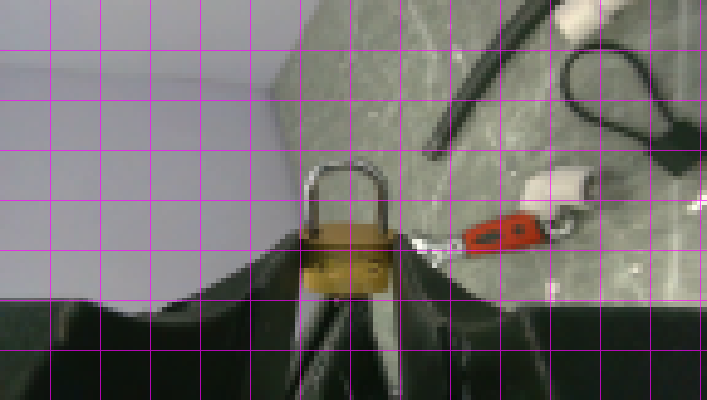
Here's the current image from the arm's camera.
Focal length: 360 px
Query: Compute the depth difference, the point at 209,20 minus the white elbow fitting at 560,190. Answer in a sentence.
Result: The range offset of the point at 209,20 beyond the white elbow fitting at 560,190 is 34.4 cm.
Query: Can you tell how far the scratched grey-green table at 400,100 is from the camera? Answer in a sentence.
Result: Seen from the camera, the scratched grey-green table at 400,100 lies at a depth of 52.8 cm.
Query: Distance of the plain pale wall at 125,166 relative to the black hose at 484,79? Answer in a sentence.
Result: The real-world distance between the black hose at 484,79 and the plain pale wall at 125,166 is approximately 65.8 cm.
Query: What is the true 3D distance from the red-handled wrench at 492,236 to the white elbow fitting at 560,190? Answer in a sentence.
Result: distance from the red-handled wrench at 492,236 to the white elbow fitting at 560,190 is roughly 10.4 cm
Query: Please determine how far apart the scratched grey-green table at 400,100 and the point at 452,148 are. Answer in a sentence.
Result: Taking depth into account, the scratched grey-green table at 400,100 and the point at 452,148 are 12.0 cm apart.
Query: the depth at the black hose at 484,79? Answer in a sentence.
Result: The image puts the black hose at 484,79 at a depth of 39.8 cm.
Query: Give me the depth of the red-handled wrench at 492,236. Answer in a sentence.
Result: The range from the camera to the red-handled wrench at 492,236 is 40.7 cm.
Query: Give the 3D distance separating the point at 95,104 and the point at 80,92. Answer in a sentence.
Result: Measured in 3D, the distance from the point at 95,104 to the point at 80,92 is 3.3 cm.
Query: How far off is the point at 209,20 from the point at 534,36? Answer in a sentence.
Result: The distance from the point at 534,36 to the point at 209,20 is 57.2 cm.
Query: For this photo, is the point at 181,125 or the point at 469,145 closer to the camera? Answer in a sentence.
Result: Comparing the point at 181,125 and the point at 469,145, the smaller distance from the camera belongs to the point at 469,145.
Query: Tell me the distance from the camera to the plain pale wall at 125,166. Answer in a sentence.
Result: The image puts the plain pale wall at 125,166 at a depth of 68.7 cm.
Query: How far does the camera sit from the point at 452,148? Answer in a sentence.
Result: The camera sees the point at 452,148 at a depth of 46.0 cm.
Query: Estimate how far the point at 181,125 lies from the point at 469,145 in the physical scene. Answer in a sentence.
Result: In the real scene, the point at 469,145 and the point at 181,125 are separated by 62.3 cm, point to point.
